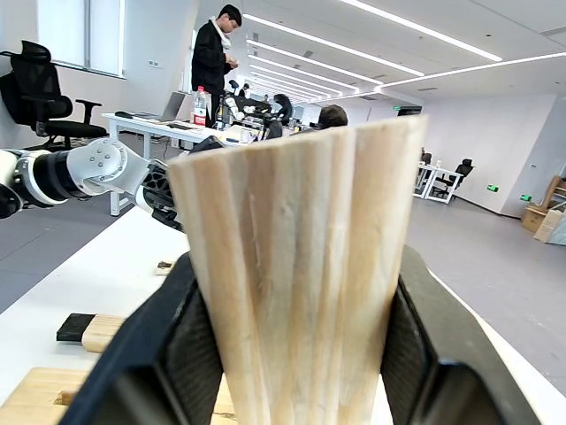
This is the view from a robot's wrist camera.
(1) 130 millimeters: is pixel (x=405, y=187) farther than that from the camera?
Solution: no
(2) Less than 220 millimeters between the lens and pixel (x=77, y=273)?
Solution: no
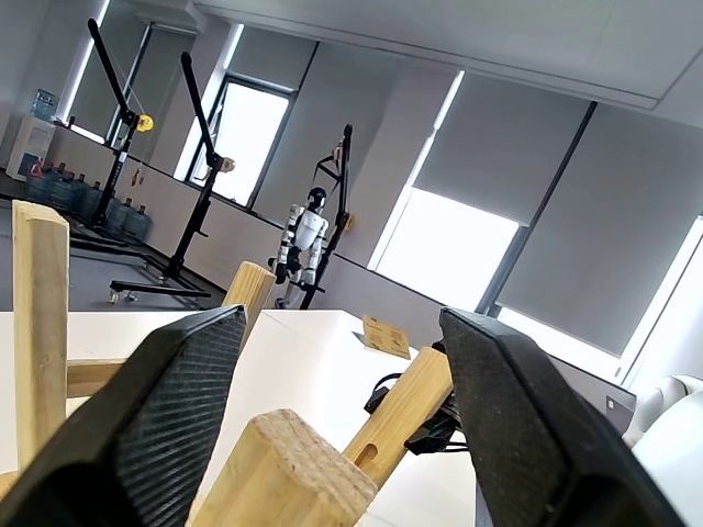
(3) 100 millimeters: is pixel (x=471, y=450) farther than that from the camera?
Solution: no
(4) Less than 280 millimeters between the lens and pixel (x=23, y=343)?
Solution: yes
